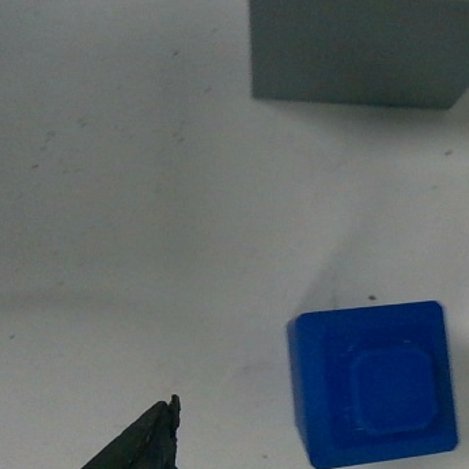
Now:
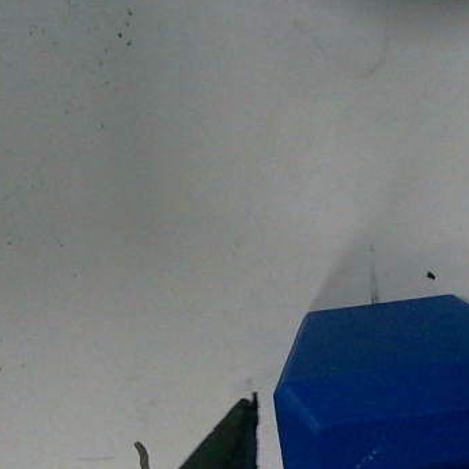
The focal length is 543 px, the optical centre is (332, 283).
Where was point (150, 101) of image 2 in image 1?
[191, 176]
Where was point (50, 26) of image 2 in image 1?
[129, 126]
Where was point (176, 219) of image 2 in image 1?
[203, 253]
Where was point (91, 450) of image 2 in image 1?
[126, 417]
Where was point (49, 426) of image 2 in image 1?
[96, 398]
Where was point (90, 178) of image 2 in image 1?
[146, 223]
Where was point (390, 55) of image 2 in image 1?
[347, 158]
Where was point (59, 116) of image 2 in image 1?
[128, 181]
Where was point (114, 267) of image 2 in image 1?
[157, 283]
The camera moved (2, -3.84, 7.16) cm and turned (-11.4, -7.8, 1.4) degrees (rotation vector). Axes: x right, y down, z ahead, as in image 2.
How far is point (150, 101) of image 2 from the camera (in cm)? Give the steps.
In image 1: (191, 176)
Lens distortion: small
With the camera's turn undone = (191, 176) rotated by (11.4, 7.8, -1.4) degrees = (258, 65)
Parallax in x = 258 - 150 = 108 px
Pixels from centre = 258 - 332 = -74 px
Depth = (focal length · move right - pixels from centre · move ahead) / parallax = (543 · 2 - (-74) · 7.16) / 108 = (1086 - (-529.84)) / 108 = 1615.84 / 108 = 15.0 cm
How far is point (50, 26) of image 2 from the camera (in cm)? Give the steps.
In image 1: (129, 126)
Lens distortion: small
With the camera's turn undone = (129, 126) rotated by (11.4, 7.8, -1.4) degrees = (192, 14)
Parallax in x = 192 - 50 = 142 px
Pixels from centre = 192 - 332 = -140 px
Depth = (focal length · move right - pixels from centre · move ahead) / parallax = (543 · 2 - (-140) · 7.16) / 142 = (1086 - (-1002.4)) / 142 = 2088.4 / 142 = 14.7 cm
